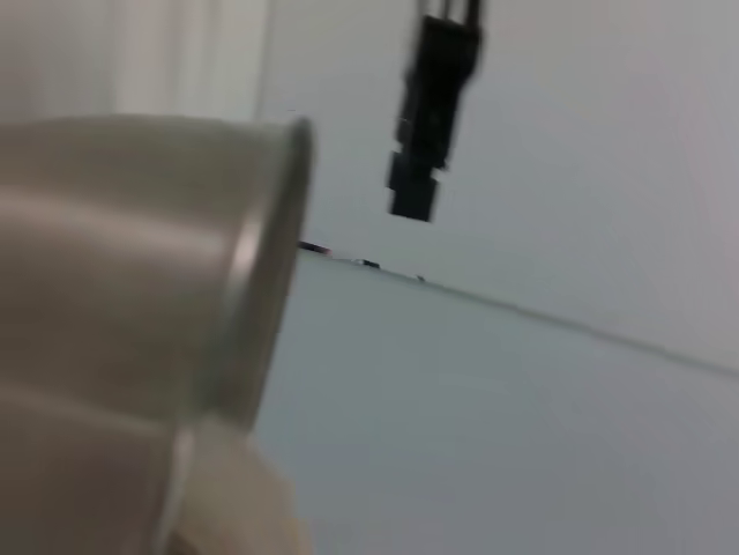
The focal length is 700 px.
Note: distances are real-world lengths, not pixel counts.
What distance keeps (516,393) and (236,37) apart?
1.360 ft

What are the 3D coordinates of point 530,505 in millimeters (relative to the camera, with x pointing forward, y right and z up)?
(585, 127, -188)

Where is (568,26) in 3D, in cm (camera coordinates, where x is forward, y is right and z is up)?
(63.9, 17.3, 22.9)

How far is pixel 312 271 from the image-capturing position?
0.78m

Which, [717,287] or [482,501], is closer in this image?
[482,501]

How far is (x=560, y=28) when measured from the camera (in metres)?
0.64

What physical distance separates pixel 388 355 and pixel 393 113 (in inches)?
9.57

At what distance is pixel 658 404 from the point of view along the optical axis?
2.395 ft

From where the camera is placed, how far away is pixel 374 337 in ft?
2.33

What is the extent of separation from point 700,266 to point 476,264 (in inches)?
9.37

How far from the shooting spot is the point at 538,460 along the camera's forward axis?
0.63m

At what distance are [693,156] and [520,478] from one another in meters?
0.36

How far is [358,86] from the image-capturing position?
0.69 meters

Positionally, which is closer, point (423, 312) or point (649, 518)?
point (649, 518)

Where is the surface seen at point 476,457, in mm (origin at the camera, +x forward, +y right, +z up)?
(612, 86, -155)

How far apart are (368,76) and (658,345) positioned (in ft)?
1.48

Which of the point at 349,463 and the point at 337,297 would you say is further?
the point at 337,297

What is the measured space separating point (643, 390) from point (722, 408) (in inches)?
3.43

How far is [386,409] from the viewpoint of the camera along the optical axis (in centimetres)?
63.2

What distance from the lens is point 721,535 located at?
608 mm

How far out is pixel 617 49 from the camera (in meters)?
0.65
